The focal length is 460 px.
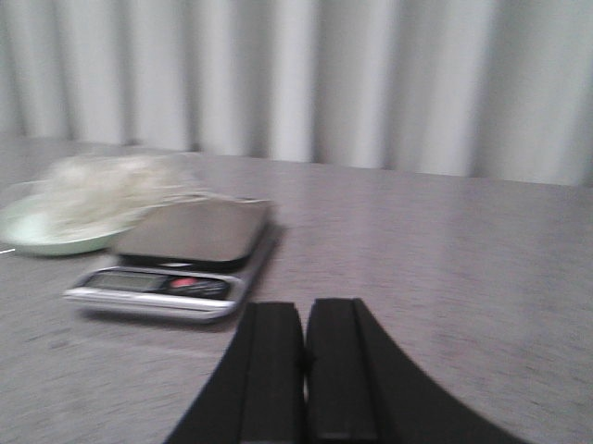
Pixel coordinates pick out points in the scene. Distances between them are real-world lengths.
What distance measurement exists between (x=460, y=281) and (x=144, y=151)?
1.950ft

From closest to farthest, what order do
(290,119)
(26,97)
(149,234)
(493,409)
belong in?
(493,409), (149,234), (290,119), (26,97)

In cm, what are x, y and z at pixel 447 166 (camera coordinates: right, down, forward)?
(24.4, -7.2, 72.2)

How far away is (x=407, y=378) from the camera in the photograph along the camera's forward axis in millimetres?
79

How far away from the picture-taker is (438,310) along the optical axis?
0.407 metres

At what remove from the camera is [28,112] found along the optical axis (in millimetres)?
953

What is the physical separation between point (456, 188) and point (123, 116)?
620mm

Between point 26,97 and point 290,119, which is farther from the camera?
point 26,97

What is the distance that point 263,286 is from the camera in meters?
0.439

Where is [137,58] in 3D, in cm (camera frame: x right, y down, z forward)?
(-27.5, -27.0, 81.1)

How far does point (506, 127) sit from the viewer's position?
2.266 ft

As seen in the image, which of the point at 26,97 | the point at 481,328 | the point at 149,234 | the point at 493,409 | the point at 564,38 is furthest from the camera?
the point at 26,97

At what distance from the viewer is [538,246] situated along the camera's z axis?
1.678 ft

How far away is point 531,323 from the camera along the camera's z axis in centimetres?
39.2

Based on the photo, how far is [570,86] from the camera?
63.4 centimetres

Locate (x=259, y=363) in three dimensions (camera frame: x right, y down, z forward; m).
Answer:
(-0.006, 0.029, 0.086)

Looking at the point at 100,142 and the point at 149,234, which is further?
the point at 100,142

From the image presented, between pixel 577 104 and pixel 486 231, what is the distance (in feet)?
0.837

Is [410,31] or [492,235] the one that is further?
[410,31]

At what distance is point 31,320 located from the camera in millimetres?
396

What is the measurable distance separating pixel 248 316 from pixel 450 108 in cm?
66.3

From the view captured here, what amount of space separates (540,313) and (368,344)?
379mm

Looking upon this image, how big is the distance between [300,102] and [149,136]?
308 millimetres
